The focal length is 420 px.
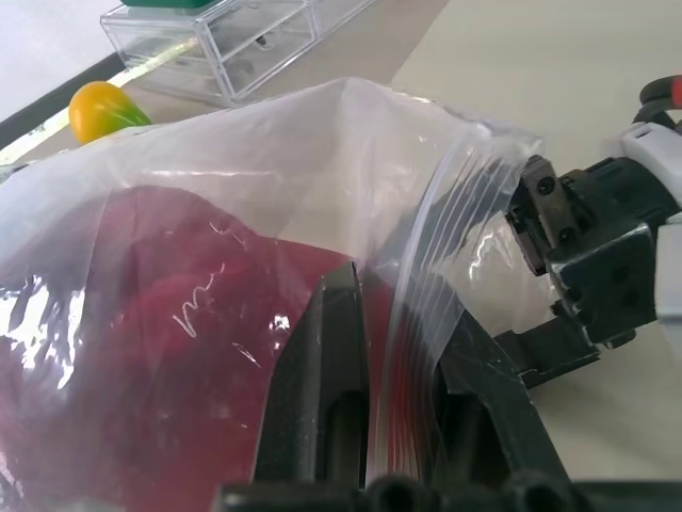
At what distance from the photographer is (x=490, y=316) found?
0.201 metres

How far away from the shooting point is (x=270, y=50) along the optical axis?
0.462 meters

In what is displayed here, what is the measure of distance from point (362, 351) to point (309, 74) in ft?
1.342

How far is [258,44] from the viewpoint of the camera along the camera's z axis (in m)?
0.454

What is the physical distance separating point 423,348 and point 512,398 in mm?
15

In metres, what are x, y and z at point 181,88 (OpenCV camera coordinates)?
(-0.184, -0.198, 0.484)

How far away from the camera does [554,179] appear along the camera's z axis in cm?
13.2

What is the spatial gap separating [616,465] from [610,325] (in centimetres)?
6.0

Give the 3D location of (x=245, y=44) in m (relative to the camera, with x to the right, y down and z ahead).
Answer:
(-0.097, -0.219, 0.427)

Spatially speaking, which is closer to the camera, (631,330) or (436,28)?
(631,330)

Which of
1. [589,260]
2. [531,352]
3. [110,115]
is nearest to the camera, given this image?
[589,260]

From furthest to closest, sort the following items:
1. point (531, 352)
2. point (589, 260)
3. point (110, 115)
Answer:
point (110, 115) > point (531, 352) > point (589, 260)

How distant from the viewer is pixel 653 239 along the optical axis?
0.390 ft

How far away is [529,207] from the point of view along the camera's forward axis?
13.8 cm

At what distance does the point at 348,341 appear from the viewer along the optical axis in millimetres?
67

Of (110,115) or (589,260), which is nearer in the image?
(589,260)

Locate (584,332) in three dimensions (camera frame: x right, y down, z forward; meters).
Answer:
(0.084, 0.026, 0.144)

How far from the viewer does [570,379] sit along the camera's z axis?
175 millimetres

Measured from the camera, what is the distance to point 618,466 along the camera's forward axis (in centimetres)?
15.4

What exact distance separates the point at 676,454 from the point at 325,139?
18.2 centimetres

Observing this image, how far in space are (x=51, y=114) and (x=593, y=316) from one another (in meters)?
0.586

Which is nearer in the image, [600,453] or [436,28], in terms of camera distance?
[600,453]
